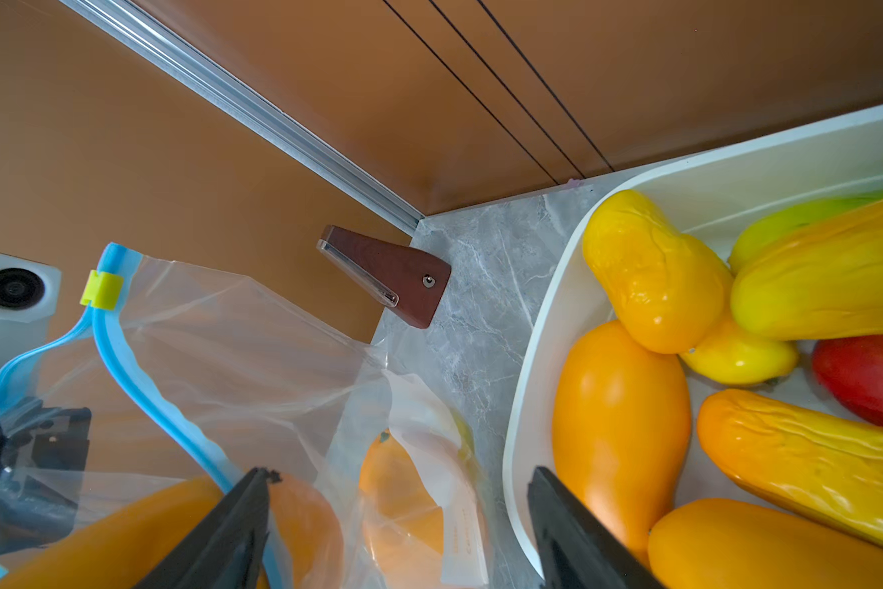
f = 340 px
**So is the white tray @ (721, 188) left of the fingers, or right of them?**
From what I can see, right.

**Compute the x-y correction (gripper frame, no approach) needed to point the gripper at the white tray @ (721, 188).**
Shift 21.7 cm right and 4.5 cm up.

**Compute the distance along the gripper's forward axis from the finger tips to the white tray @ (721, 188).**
Approx. 17.3 cm.

